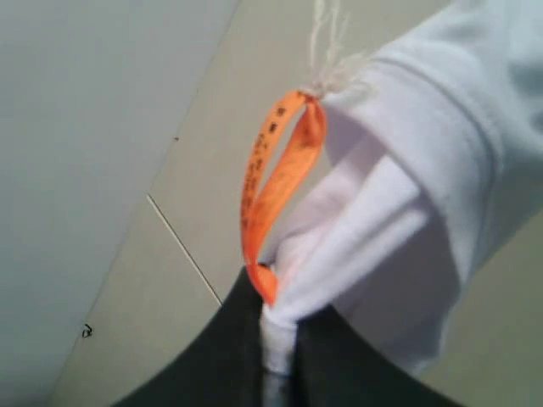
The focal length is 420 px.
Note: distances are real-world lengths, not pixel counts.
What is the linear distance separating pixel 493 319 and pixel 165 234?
1.666ft

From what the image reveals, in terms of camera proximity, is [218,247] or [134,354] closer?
[218,247]

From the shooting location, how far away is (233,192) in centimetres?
61.3

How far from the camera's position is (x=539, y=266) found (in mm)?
364

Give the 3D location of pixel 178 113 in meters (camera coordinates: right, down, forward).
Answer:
(-0.147, -0.115, 0.674)

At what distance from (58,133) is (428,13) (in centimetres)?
47.3

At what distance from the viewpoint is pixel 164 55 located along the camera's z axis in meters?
0.587

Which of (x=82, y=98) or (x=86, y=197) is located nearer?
(x=82, y=98)

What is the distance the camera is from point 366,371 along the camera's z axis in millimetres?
67

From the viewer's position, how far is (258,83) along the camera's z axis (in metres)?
0.588

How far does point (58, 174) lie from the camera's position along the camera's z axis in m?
0.601

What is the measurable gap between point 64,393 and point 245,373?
109.0cm

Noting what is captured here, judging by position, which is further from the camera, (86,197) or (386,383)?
(86,197)

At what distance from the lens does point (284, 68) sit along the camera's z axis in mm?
558

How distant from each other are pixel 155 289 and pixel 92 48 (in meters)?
0.413

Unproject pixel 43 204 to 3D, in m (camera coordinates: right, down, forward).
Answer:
(-0.331, 0.029, 0.618)

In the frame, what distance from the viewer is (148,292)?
2.449 ft
